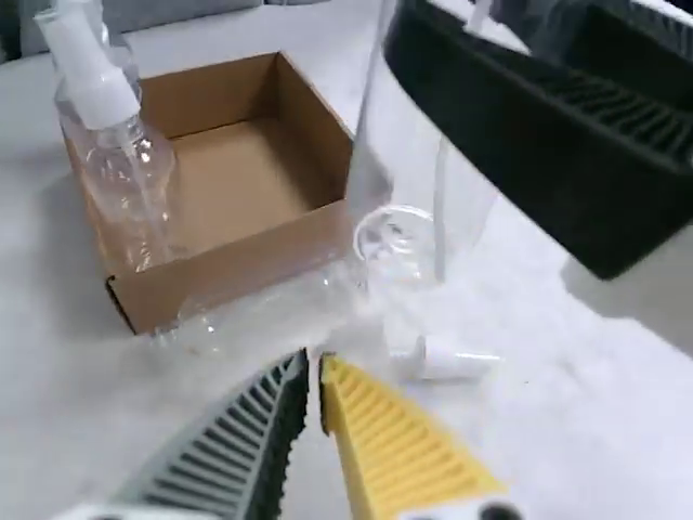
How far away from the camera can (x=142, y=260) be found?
0.894 feet

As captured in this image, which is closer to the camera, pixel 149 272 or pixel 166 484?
pixel 166 484

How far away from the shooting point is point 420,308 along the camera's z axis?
0.898 feet

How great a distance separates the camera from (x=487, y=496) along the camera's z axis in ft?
0.26

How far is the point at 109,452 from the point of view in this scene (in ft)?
0.71

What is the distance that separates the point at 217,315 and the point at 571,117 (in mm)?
209

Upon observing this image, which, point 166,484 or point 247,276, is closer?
point 166,484

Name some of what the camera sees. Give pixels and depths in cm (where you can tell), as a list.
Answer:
- lifted bottle (401, 163)
- box (229, 249): 24.9 cm

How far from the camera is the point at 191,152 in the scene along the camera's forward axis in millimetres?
339

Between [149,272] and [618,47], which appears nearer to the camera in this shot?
[618,47]

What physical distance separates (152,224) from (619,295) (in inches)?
8.87

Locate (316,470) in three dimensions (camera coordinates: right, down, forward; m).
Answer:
(-0.009, 0.095, 0.217)

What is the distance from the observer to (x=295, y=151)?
35.1cm

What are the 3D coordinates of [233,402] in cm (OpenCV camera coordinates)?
(-2.2, 3.2, 10.5)

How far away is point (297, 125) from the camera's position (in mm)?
347

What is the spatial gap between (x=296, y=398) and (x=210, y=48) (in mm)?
358

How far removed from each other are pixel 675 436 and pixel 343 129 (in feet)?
0.80

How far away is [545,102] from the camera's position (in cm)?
7.8
